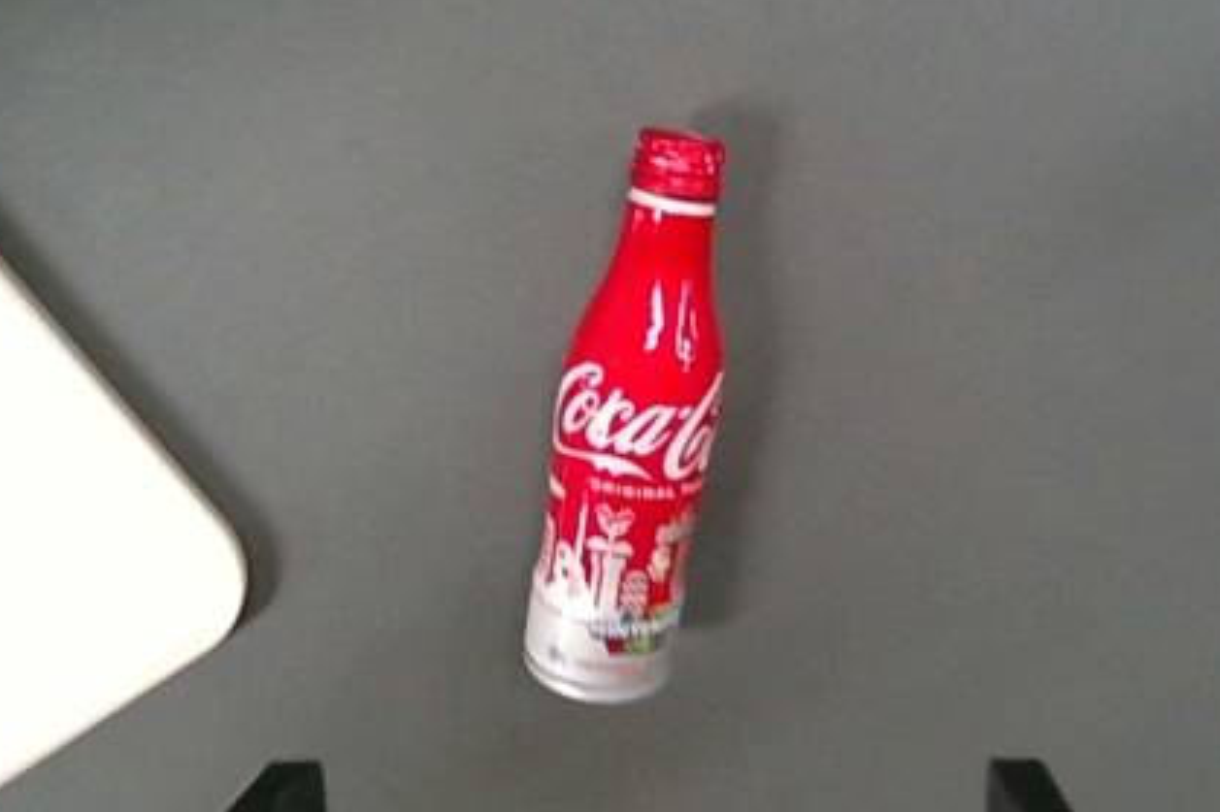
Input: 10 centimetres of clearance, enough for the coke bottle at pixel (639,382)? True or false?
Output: true
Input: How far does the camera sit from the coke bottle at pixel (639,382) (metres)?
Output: 0.334 metres
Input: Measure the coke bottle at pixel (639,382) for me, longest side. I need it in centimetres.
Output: 18.5 centimetres
